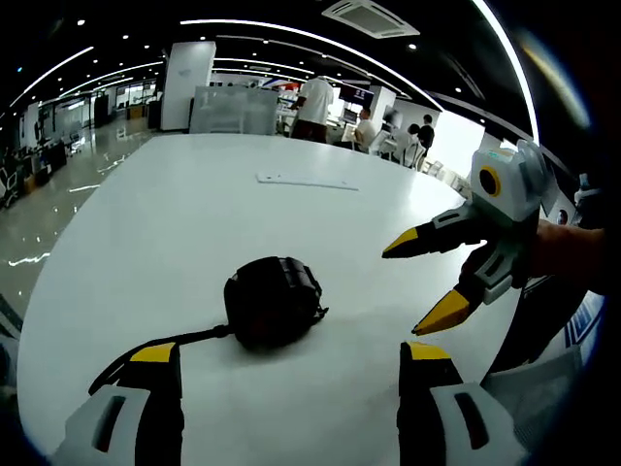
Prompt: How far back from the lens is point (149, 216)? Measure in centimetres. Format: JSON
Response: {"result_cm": 28.2}

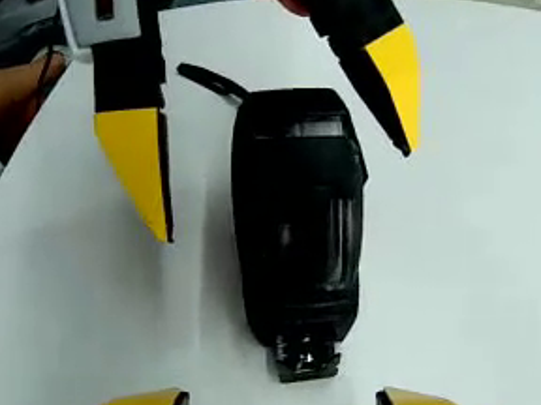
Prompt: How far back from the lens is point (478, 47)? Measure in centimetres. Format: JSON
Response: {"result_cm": 34.1}

